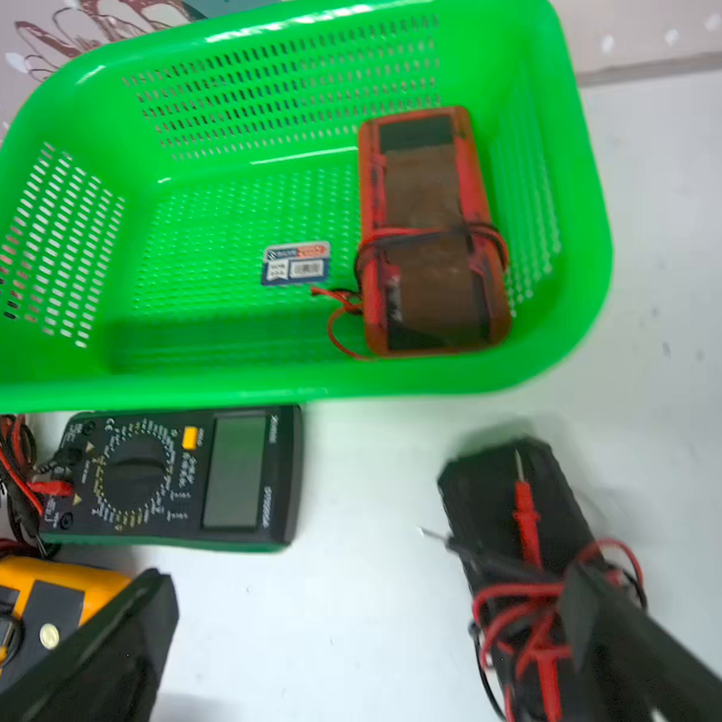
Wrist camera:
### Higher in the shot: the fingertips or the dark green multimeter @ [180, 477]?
the dark green multimeter @ [180, 477]

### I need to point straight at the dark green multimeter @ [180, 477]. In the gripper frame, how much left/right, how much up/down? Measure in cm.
left: 12 centimetres and down: 9 centimetres

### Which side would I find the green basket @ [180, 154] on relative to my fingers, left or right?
left

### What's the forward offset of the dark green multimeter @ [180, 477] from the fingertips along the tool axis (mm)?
about 131 millimetres

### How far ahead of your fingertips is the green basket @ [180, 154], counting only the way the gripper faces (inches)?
about 13 inches

